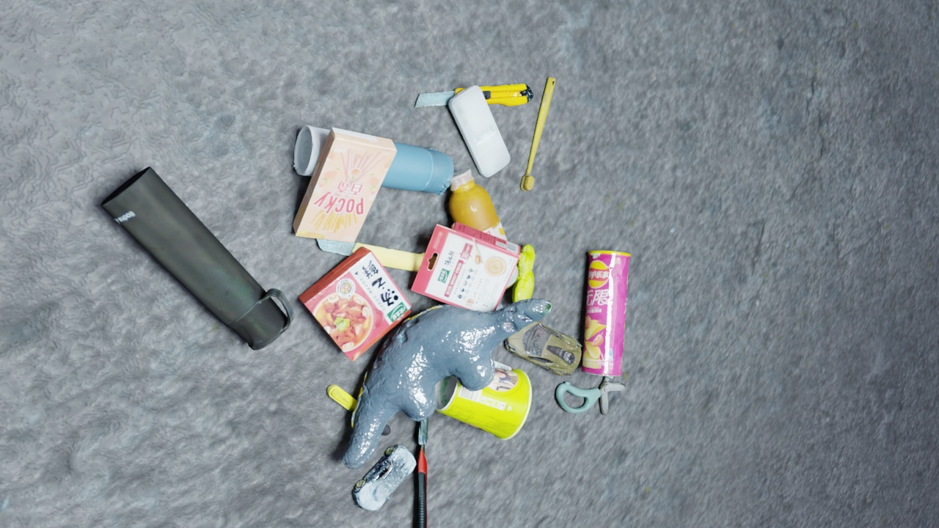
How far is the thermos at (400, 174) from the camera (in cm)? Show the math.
Opposite edges: (294, 149), (452, 178)
Physical size across the view ≈ 21.6 cm
Size in the image = √((452 - 294)² + (178 - 149)²) = 161 px
Focal length ≈ 670 px
Distance = focal length × physical size / size in the image = 670 × 21.6 / 161 = 89.9 cm
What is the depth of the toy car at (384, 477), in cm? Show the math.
Opposite edges: (409, 450), (358, 506)
Physical size across the view ≈ 11.0 cm
Size in the image = √((409 - 358)² + (506 - 450)²) = 76 px
Distance = focal length × physical size / size in the image = 670 × 11.0 / 76 = 97.0 cm
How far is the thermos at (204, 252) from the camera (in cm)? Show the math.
Opposite edges: (121, 184), (280, 335)
Physical size across the view ≈ 25.7 cm
Size in the image = √((280 - 121)² + (335 - 184)²) = 219 px
Distance = focal length × physical size / size in the image = 670 × 25.7 / 219 = 78.6 cm
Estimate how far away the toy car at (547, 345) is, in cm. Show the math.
Opposite edges: (512, 334), (578, 366)
Physical size across the view ≈ 12.2 cm
Size in the image = √((578 - 512)² + (366 - 334)²) = 73 px
Distance = focal length × physical size / size in the image = 670 × 12.2 / 73 = 112.0 cm
